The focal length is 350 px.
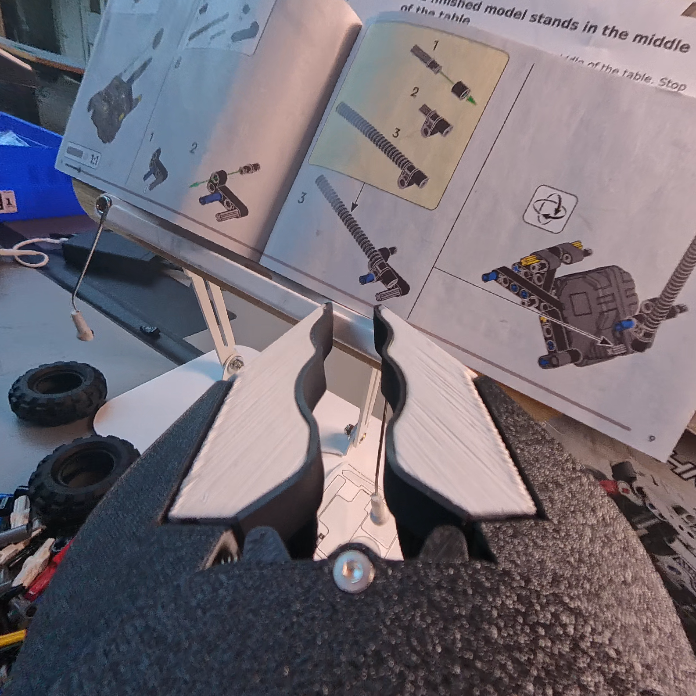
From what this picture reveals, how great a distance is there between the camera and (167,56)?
0.627 ft

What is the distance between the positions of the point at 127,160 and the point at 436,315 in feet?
0.631

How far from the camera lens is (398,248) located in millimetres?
153

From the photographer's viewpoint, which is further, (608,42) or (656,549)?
(656,549)

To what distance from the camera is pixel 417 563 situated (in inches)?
2.08

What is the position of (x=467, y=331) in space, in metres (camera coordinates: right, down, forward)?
(0.050, -0.007, 0.146)

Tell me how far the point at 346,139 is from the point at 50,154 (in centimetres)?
57.1

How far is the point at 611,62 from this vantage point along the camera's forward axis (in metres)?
0.137

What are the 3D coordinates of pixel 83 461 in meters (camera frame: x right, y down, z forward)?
(-0.170, 0.073, 0.234)

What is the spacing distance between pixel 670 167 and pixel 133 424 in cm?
34.8

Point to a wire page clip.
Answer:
(82,325)

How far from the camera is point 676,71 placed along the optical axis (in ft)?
0.429

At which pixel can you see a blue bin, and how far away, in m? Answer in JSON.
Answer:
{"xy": [4, 160], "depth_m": 0.464}

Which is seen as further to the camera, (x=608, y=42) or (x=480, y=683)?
(x=608, y=42)

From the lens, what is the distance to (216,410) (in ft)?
0.282

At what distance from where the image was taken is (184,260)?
18.3 centimetres

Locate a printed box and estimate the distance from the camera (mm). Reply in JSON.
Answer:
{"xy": [687, 561], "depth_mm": 211}

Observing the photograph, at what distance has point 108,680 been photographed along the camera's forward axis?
0.043 meters

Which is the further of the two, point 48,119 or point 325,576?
point 48,119

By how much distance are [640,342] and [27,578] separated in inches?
11.85
